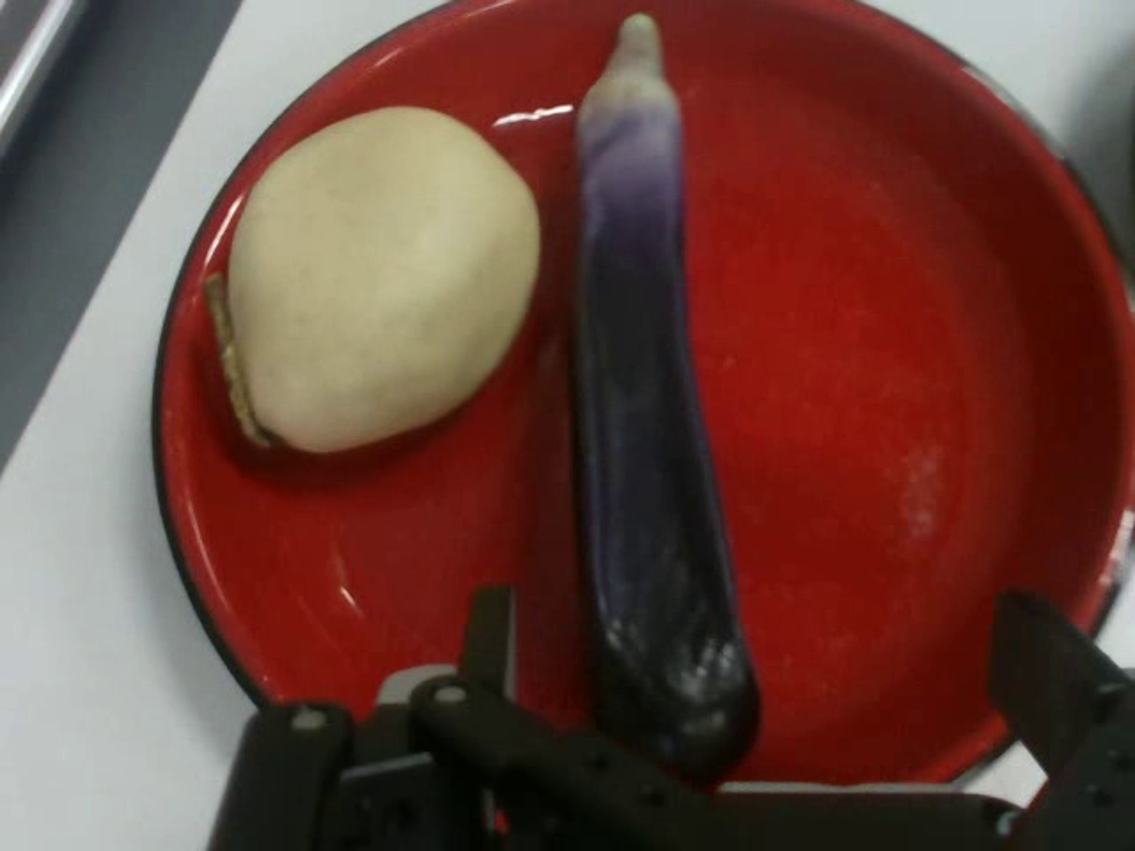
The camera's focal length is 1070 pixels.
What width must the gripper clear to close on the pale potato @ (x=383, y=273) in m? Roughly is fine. 0.08
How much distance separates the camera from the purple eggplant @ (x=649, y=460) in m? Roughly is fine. 0.24
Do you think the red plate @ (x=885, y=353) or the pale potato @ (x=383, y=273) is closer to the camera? pale potato
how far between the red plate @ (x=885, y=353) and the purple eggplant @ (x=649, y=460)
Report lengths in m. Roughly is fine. 0.09
